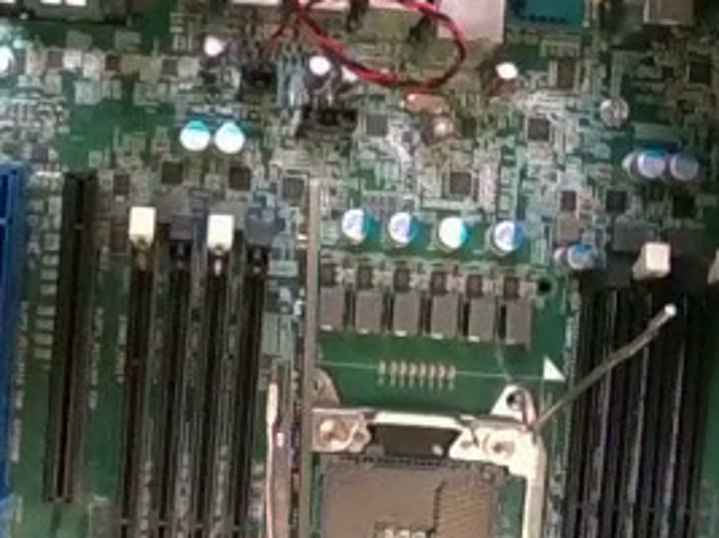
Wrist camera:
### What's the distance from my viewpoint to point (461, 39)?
In camera coordinates, point (461, 39) has a depth of 27.8 centimetres.

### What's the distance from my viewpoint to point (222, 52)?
In camera coordinates, point (222, 52) has a depth of 28.6 centimetres.

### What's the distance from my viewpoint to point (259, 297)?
In camera coordinates, point (259, 297) has a depth of 28.8 centimetres.

